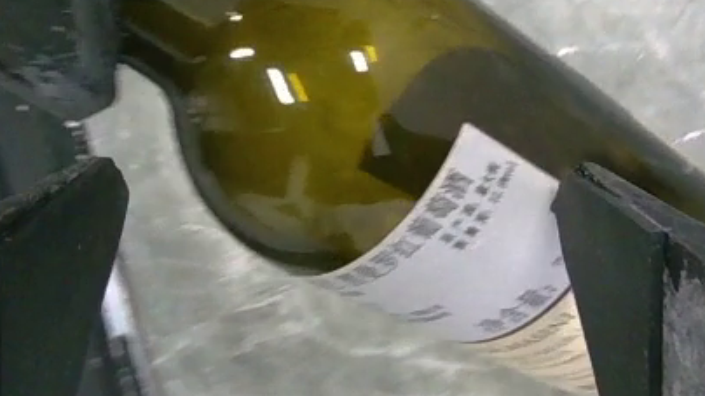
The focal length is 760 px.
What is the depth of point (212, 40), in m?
0.139
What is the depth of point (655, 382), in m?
0.099
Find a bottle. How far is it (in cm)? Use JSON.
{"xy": [388, 128], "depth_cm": 13.9}
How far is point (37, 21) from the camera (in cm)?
11.6
